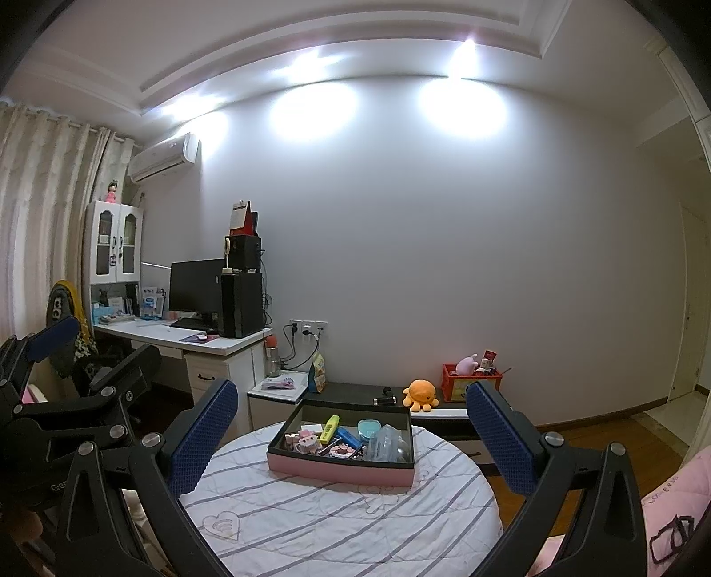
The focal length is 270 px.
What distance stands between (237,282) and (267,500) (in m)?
1.242

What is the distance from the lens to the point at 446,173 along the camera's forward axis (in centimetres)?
146.7

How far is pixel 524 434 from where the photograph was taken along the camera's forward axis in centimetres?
7.5

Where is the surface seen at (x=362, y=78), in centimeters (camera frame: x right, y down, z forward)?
(9.0, -164.5, 148.7)

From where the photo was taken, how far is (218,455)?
1.526ft

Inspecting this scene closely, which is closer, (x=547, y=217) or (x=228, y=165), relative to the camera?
(x=547, y=217)

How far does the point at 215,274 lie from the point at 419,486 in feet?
5.365

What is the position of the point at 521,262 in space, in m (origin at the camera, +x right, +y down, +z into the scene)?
(1.051, -0.260, 1.435)

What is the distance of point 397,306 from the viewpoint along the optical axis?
159.2 cm

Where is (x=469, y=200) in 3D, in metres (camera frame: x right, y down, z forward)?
(0.725, -0.626, 1.460)

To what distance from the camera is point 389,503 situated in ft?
1.209

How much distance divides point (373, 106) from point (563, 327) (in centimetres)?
195.8

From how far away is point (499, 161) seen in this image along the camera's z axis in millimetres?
1392

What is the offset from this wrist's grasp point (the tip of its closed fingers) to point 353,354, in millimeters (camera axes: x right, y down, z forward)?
(21, 270, 1533)

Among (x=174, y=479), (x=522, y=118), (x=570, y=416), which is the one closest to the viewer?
(x=174, y=479)

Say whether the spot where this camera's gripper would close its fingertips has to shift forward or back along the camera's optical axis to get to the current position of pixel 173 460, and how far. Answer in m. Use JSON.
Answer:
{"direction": "back", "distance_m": 0.066}

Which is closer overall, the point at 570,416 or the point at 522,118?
the point at 522,118

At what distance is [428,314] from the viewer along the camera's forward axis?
1.565m

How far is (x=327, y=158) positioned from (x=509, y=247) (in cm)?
127.3

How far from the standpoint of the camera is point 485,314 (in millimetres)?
1506

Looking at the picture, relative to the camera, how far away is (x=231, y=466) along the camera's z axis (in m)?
0.438

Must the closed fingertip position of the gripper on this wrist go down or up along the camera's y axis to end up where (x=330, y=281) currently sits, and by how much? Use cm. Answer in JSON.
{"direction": "up", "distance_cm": 17.4}

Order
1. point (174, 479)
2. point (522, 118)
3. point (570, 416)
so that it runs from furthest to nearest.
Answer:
point (570, 416)
point (522, 118)
point (174, 479)

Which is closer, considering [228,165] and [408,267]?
[408,267]

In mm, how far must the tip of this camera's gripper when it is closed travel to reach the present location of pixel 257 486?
429

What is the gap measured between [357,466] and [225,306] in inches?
48.98

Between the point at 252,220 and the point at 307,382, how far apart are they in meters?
1.024
